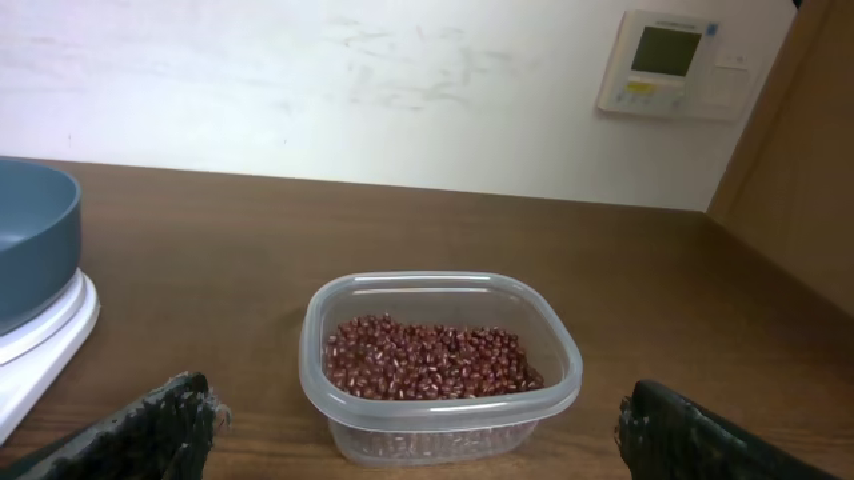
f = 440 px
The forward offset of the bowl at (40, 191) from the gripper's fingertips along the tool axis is 22.9 cm.
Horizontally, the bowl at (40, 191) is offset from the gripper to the left.
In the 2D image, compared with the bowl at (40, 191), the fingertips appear lower.
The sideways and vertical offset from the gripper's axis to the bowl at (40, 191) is 28.4 cm left and 2.8 cm down.
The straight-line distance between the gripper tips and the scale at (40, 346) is 30.1 cm.
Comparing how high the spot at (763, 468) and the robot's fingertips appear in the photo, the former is lower.
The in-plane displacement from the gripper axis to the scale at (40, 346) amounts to 24.3 cm left and 10.3 cm down.
